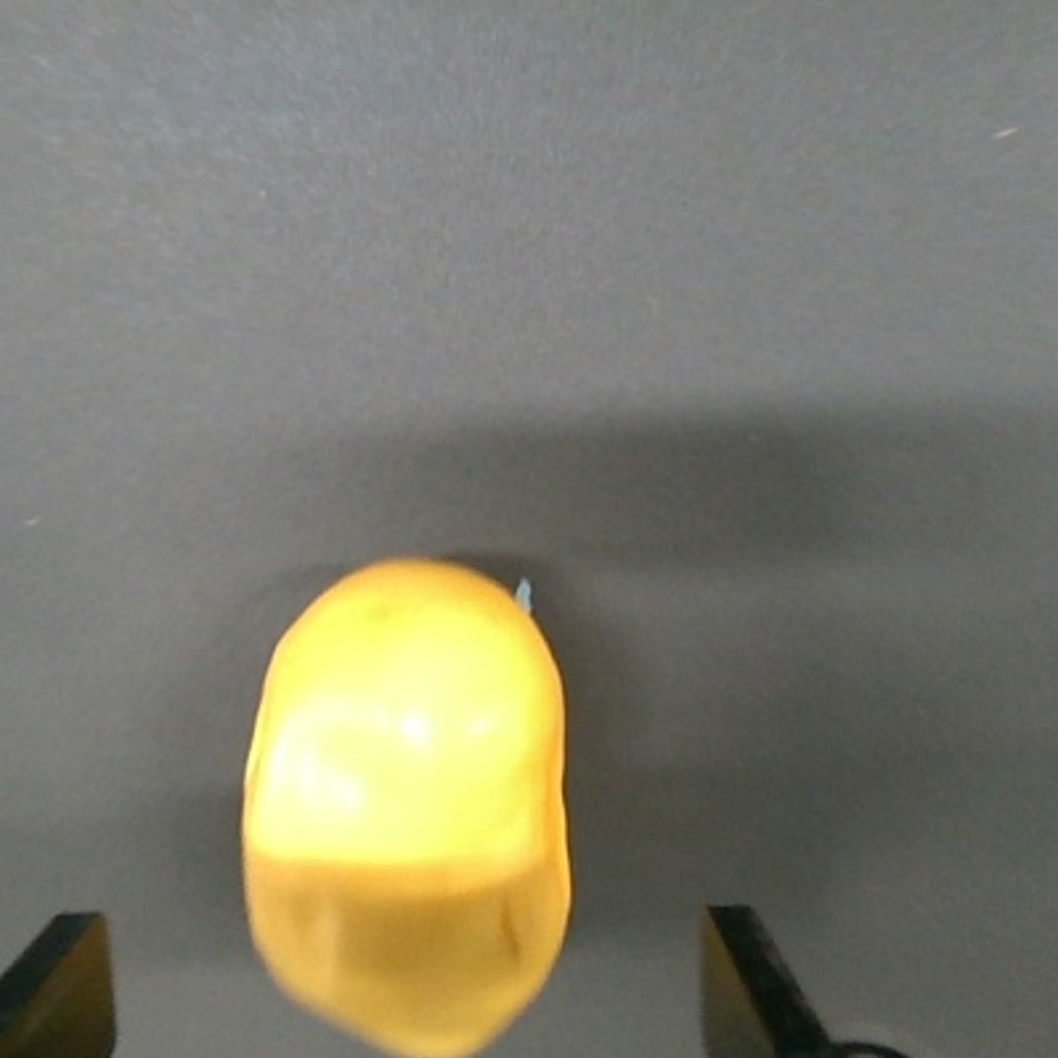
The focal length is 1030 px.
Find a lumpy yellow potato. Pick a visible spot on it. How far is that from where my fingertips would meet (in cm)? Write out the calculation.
Where the fingertips would meet: at (410, 978), depth ~ 16.4 cm
Lumpy yellow potato: at (404, 818), depth ~ 15.5 cm
Ahead = object depth - fingertip depth = 15.5 - 16.4 = -0.9 cm
Right of the fingertips ~ 0.0 cm
Down from the fingertips ~ -2.8 cm
Distance = sqrt(ahead**2 + right**2 + down**2) = sqrt((-0.9)**2 + 0.0**2 + (-2.8)**2) = 2.9 cm
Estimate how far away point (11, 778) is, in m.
0.203
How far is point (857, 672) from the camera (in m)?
0.195
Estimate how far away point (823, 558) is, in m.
0.190
